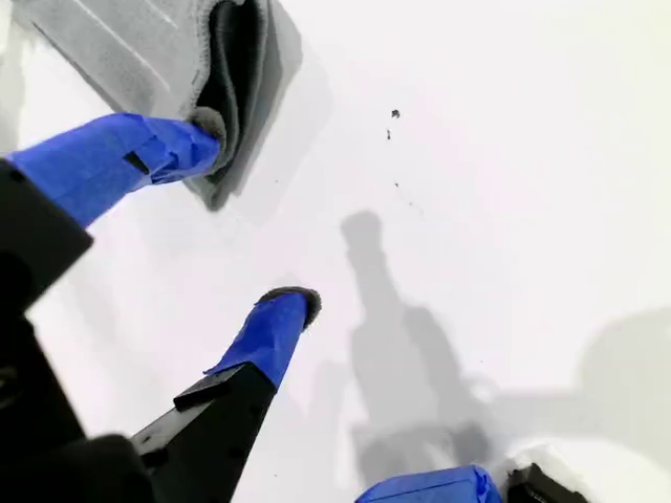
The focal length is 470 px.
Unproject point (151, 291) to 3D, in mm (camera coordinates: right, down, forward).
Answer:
(-111, 24, 281)

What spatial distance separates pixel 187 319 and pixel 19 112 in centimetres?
22.8

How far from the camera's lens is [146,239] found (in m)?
0.277

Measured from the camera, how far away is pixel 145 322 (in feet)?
0.948

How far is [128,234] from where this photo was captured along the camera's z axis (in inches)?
11.33

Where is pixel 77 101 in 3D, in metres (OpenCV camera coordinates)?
(-0.167, -0.096, 0.304)

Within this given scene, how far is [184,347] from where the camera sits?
0.869 feet

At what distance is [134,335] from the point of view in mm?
297

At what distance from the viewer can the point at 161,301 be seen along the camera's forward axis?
0.275m

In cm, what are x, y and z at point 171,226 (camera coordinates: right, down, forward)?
(-9.2, -1.3, 26.0)

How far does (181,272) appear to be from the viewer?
0.260 m

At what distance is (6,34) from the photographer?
35.3 centimetres

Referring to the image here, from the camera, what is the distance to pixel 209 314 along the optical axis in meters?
0.247
